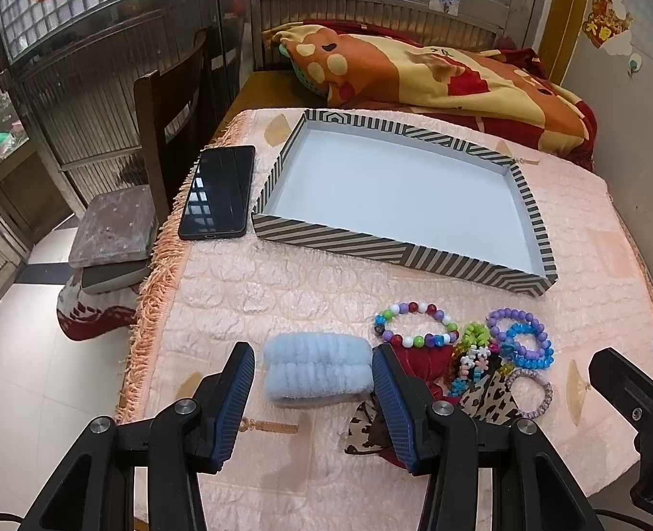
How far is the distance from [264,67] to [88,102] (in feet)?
1.84

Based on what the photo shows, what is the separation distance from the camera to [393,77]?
0.38 metres

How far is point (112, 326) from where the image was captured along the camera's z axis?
0.72 metres

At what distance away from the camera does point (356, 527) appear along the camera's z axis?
0.15 m

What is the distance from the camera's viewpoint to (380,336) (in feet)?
0.80

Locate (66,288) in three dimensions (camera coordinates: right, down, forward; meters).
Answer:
(-0.803, 0.058, 0.661)

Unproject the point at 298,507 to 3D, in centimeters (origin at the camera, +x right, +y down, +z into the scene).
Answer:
(-1.8, 17.4, 16.2)

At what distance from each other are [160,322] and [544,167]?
63.3cm

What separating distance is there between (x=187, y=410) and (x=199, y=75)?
629 mm

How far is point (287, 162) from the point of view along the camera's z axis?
357 millimetres

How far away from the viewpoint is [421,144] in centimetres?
39.7

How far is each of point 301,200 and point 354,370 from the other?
20.0 cm

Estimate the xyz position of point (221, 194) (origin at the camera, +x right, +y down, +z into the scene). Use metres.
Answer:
(-0.119, -0.082, 0.319)

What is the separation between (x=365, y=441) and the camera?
18.1cm

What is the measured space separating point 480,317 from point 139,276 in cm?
72.1

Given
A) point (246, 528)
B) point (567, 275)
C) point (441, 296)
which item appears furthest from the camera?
point (567, 275)

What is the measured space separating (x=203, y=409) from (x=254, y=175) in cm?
32.0

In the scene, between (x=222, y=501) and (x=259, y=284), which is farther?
(x=259, y=284)

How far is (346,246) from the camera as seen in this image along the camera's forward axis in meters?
0.28

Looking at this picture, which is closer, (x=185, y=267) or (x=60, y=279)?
(x=185, y=267)

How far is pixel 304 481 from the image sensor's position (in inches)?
6.87

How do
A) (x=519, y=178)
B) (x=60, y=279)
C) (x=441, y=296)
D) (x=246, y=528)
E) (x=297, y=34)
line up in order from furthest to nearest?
(x=60, y=279)
(x=297, y=34)
(x=519, y=178)
(x=441, y=296)
(x=246, y=528)
